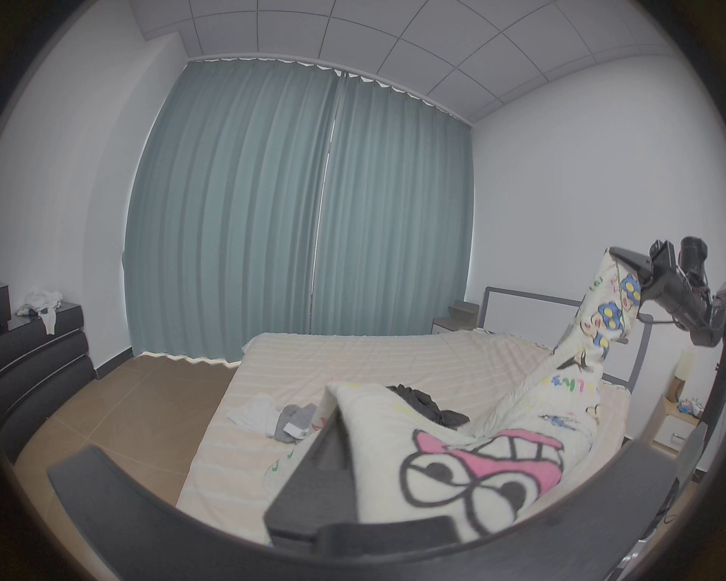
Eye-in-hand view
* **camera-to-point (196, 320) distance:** 1.31 metres
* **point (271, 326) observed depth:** 1.48 metres
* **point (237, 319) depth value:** 1.42 metres
